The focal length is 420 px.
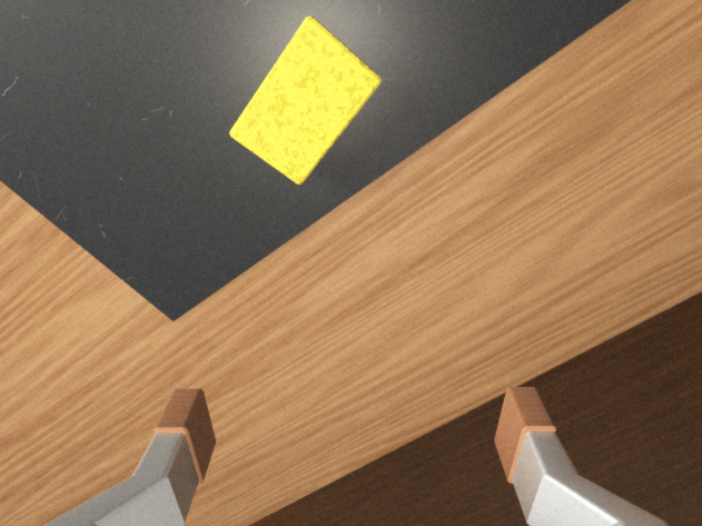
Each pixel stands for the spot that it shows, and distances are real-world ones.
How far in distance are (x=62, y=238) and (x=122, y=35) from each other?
0.595ft

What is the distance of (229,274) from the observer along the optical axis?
39.0 centimetres

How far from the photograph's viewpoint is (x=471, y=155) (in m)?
0.348

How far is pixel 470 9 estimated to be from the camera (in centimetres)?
29.2

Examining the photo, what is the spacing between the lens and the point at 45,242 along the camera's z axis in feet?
1.205

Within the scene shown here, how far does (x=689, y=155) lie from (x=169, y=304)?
0.483 m

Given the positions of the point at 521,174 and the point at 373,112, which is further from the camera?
the point at 521,174

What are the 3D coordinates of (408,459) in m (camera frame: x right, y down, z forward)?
(0.279, 0.945, 2.047)

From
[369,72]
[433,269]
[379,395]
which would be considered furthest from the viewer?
[379,395]

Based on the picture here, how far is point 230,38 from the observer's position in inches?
11.55

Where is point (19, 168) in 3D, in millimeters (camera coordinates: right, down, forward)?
(-260, -74, 331)

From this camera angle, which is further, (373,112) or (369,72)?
(373,112)

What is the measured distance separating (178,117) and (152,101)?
0.066 feet

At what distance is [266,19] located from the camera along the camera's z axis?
0.289 metres

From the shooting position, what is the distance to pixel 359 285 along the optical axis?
40.7cm

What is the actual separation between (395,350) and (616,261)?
236 millimetres

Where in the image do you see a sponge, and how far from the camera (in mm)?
[305,101], 283 mm

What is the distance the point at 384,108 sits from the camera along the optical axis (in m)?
0.323
